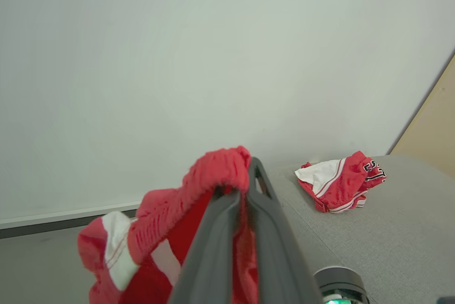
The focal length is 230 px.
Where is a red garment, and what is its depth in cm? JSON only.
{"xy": [337, 181], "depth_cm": 58.8}
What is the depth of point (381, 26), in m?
0.931
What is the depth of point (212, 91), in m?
0.703
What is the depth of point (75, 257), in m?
0.636
